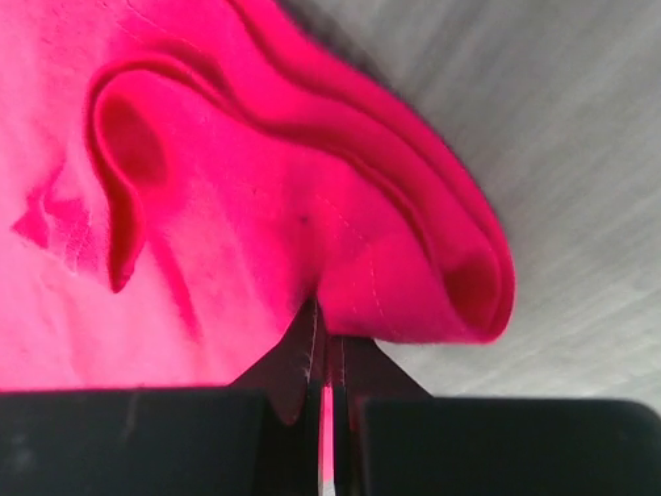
Range to the surface at 172,101, in inches? 4.9 inches
Depth to the surface at 4,33, please. Use inches. 5.6 inches
The surface at 158,363 vs the surface at 300,383: how much deeper into the scene is the first, in inches? 5.0 inches
Estimate the distance between the camera and the surface at 497,183. Use inches. 4.2 inches
the depth at the surface at 542,479, in inches? 1.2 inches
